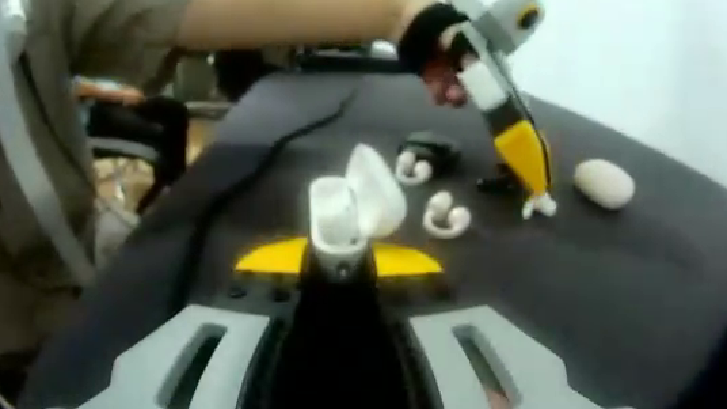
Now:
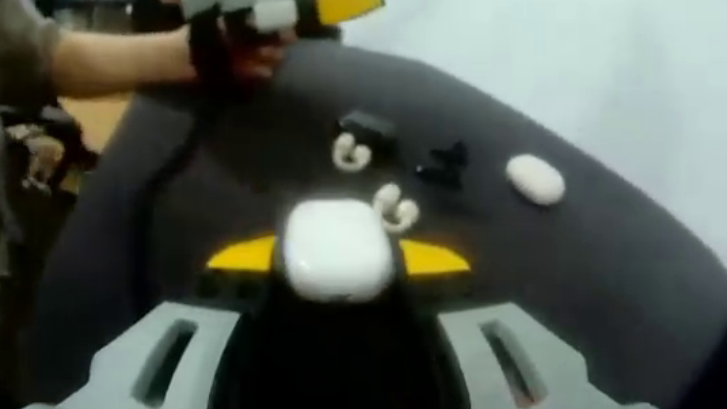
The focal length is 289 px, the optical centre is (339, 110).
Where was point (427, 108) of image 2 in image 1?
hidden
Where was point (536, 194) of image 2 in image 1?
[602, 199]
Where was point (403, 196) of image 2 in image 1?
[455, 204]
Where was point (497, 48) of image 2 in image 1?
[567, 59]
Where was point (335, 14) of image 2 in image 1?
moved
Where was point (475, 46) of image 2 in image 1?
[547, 61]
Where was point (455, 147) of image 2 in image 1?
hidden
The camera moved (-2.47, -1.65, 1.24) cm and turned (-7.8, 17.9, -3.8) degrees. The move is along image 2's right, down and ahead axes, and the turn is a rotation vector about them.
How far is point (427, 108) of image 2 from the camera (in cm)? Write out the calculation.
Same point in image 1: hidden, so can't triangulate
Depth by eye ≈ 39.9 cm
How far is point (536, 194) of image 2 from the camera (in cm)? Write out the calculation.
Same point in image 1: (602, 199)
Lens distortion: too large to triangulate
Depth by eye ≈ 19.6 cm
